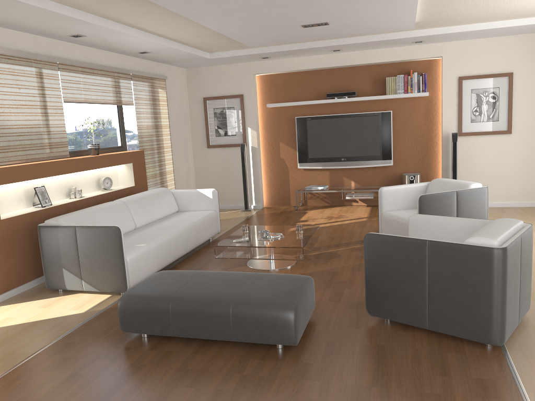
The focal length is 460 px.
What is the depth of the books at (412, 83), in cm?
729.5
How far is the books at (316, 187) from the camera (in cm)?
784.2
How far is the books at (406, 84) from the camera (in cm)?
732.3
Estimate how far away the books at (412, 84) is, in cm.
729.4
